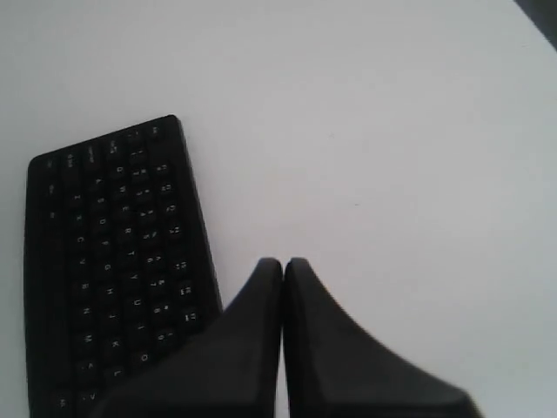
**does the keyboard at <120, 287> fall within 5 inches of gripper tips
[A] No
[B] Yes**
A

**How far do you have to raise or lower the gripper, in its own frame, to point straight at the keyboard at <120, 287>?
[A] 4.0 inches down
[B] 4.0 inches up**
A

